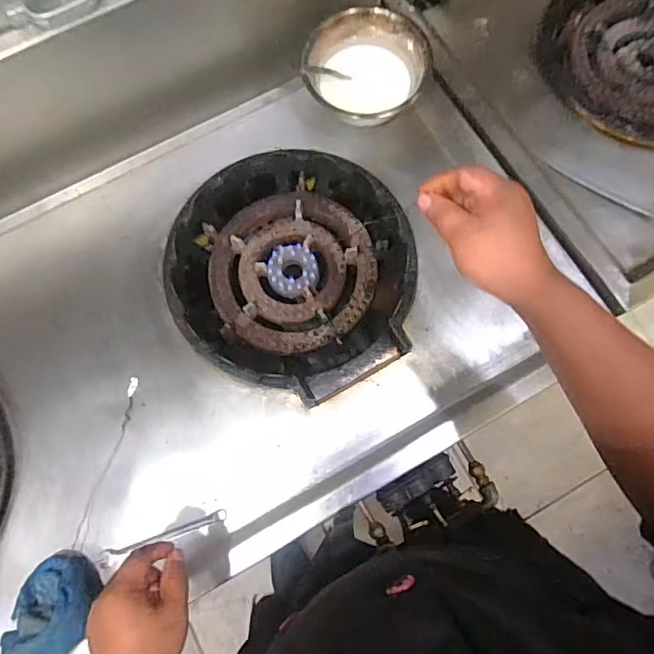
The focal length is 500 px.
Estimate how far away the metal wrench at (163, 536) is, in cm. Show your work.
Edge pixels: (107, 553), (226, 514)
Real size across the view ≈ 15.0 cm
Size in the image = √((226 - 107)² + (553 - 514)²) = 125 px
Distance = focal length × real size / size in the image = 500 × 15.0 / 125 = 60.0 cm
